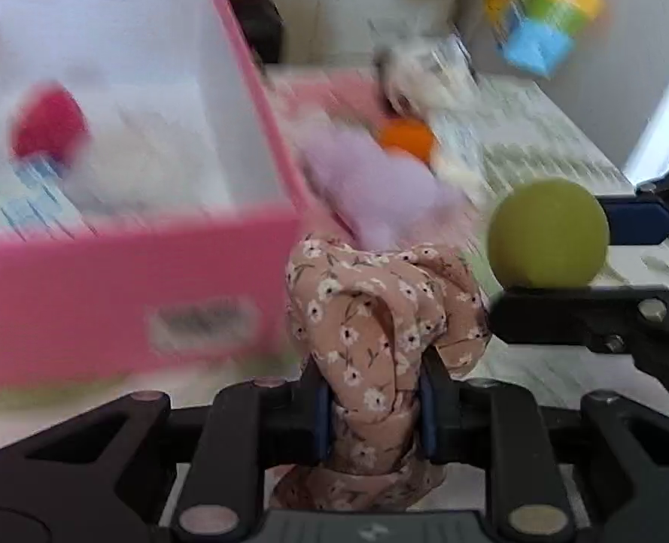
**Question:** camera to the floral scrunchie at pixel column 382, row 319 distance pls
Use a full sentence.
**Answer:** The floral scrunchie at pixel column 382, row 319 lies at roughly 4.9 in from the camera.

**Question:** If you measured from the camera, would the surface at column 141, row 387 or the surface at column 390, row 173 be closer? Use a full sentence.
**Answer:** Between the surface at column 141, row 387 and the surface at column 390, row 173, the one closer to the camera is the surface at column 141, row 387.

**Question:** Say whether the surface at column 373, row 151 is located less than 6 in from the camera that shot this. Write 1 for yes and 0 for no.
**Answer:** 0

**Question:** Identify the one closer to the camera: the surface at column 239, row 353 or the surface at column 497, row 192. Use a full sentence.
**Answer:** In the depth comparison of the surface at column 239, row 353 and the surface at column 497, row 192, the closer one is the surface at column 239, row 353.

